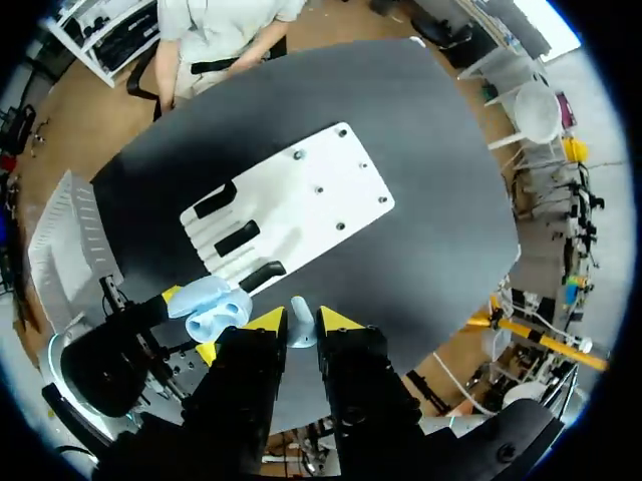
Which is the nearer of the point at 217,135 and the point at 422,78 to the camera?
the point at 217,135

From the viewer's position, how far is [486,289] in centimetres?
36.8

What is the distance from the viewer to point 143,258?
27.7 cm

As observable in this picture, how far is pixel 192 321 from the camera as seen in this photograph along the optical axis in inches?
4.80

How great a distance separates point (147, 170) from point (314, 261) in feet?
1.052

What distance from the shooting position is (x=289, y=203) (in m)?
0.297

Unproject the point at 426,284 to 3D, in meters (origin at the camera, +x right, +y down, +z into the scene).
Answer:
(0.214, 0.092, 0.338)

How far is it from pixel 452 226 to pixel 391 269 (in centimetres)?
16.0

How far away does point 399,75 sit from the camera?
1.069ft

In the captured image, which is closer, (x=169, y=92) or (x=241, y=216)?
(x=241, y=216)

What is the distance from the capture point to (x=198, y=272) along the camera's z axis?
0.290 metres

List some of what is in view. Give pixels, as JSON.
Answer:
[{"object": "small pale-blue earbud", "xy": [298, 313]}]

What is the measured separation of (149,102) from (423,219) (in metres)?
1.651

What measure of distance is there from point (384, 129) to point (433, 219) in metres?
0.183

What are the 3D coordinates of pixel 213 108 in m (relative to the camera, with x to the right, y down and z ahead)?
(-0.161, -0.210, 0.285)

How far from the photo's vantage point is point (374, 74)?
318 mm

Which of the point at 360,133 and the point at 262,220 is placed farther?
the point at 360,133

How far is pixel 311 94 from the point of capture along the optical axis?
0.305 m
